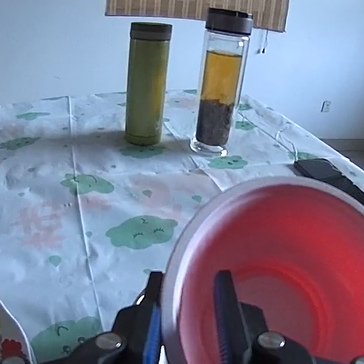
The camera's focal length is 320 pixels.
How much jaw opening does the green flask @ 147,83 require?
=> About 0.057 m.
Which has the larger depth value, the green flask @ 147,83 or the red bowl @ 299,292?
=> The green flask.
